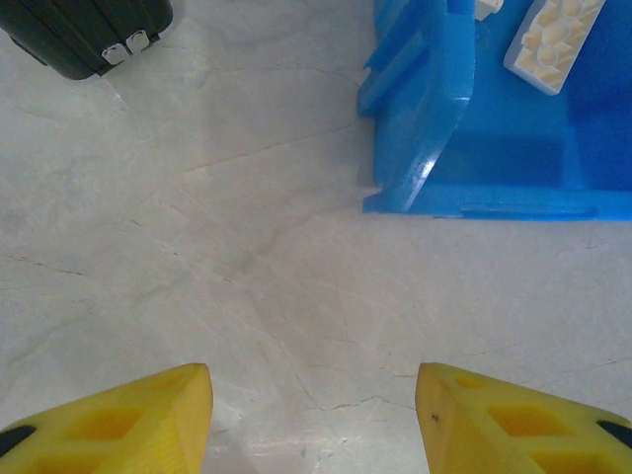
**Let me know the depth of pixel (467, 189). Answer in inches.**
7 in or so.

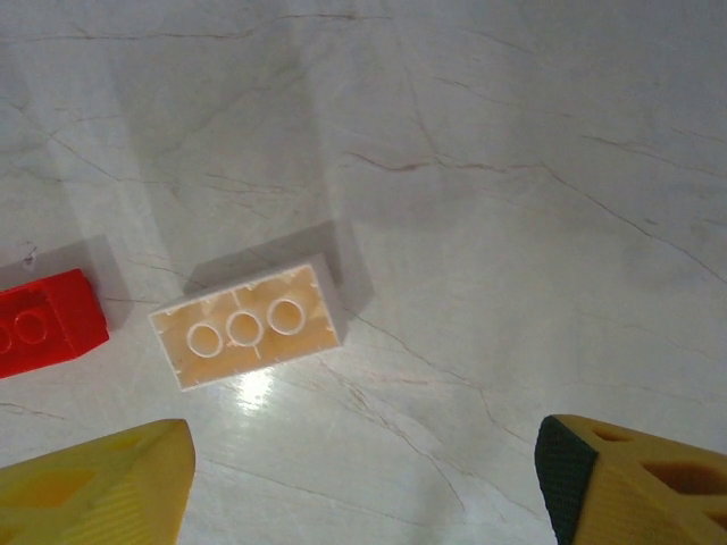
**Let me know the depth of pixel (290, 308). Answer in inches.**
6 in or so.

